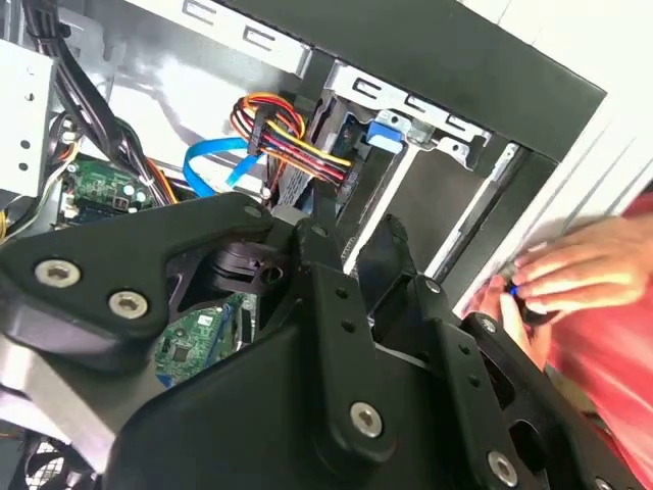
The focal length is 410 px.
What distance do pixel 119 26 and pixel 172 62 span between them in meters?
0.04

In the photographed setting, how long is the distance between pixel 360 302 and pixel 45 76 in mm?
150

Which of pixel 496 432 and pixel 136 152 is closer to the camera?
pixel 496 432

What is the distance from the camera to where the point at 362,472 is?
59 mm

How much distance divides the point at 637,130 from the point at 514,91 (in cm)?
32.4

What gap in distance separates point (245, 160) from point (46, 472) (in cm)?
30.9

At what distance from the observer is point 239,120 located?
0.662ft

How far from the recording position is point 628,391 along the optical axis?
1.911 ft

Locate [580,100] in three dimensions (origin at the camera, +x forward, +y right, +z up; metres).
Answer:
(0.180, 0.115, 0.064)

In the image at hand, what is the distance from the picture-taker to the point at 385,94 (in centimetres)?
17.0

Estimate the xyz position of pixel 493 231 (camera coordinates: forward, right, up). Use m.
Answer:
(0.210, 0.088, 0.006)

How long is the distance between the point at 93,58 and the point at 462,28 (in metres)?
0.21

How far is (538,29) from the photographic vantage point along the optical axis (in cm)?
33.4

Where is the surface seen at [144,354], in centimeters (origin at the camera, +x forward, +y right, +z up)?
(6.6, -3.0, -1.8)

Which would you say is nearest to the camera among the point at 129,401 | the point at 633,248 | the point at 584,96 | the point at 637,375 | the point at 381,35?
the point at 129,401

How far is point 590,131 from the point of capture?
39.1 cm

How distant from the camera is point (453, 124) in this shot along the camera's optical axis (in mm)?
182

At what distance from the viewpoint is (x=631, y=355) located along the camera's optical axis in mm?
578

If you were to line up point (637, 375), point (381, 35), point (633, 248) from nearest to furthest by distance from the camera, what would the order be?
1. point (381, 35)
2. point (633, 248)
3. point (637, 375)

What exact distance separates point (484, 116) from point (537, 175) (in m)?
0.04

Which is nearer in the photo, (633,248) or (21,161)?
(21,161)

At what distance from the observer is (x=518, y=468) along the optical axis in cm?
6.7

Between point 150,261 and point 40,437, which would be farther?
point 40,437
